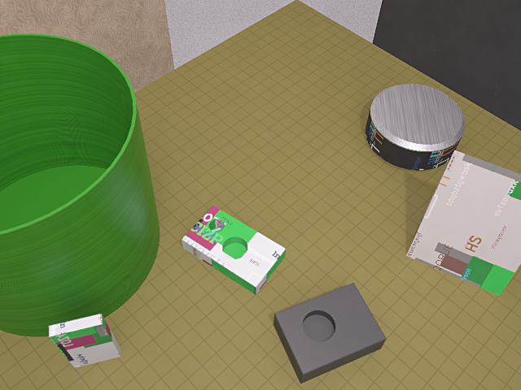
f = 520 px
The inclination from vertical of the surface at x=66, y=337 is 0 deg.
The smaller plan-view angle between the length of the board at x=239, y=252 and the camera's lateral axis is 35 deg.
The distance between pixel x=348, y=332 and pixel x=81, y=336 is 17.6 cm.
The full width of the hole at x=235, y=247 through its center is 2.0 cm.
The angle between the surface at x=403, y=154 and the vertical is 0 deg.
